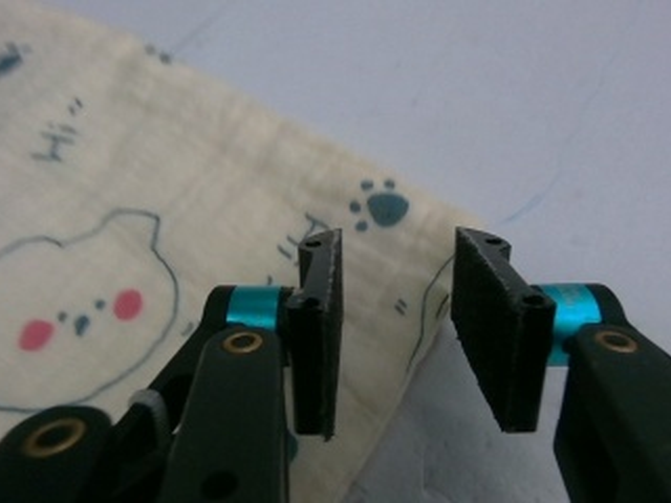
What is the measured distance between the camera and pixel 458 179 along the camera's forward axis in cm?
13.5

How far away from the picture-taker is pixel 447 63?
0.159 metres

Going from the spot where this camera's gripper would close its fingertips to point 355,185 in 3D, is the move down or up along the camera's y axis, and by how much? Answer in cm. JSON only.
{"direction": "up", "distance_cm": 2.6}

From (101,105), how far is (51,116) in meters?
0.017

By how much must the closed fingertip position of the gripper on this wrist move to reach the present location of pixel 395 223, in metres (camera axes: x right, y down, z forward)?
(0.003, -0.014, 0.006)

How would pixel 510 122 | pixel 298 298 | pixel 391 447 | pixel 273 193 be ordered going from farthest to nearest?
1. pixel 510 122
2. pixel 273 193
3. pixel 391 447
4. pixel 298 298

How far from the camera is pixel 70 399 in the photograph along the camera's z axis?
0.096 meters

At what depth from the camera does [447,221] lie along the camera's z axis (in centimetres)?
12.7

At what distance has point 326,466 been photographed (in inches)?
3.92

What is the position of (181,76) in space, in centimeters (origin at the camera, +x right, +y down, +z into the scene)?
(-5.4, -6.2, 16.2)

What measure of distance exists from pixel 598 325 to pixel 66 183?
14.6 cm

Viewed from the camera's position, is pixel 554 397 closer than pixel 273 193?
Yes

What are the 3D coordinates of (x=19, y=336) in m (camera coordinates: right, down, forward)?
(-0.081, 0.022, 0.120)

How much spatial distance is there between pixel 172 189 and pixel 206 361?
0.087 metres

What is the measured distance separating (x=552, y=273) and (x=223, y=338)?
9.0 cm

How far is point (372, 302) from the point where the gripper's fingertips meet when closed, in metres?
0.010

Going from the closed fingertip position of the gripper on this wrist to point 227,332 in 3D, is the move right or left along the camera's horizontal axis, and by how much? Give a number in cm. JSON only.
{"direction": "left", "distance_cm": 2.9}

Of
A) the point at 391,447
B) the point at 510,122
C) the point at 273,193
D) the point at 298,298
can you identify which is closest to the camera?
the point at 298,298

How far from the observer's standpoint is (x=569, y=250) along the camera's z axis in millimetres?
122

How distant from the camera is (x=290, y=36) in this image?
0.170 m

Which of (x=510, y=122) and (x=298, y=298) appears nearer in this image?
(x=298, y=298)

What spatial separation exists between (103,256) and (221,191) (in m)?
0.034

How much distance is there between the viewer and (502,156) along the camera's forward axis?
0.455ft

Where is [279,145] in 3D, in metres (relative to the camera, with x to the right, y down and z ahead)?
(-0.017, -0.033, 0.144)

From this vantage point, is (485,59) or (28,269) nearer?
(28,269)

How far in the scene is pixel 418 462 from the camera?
3.89 inches

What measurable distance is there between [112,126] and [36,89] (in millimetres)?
36
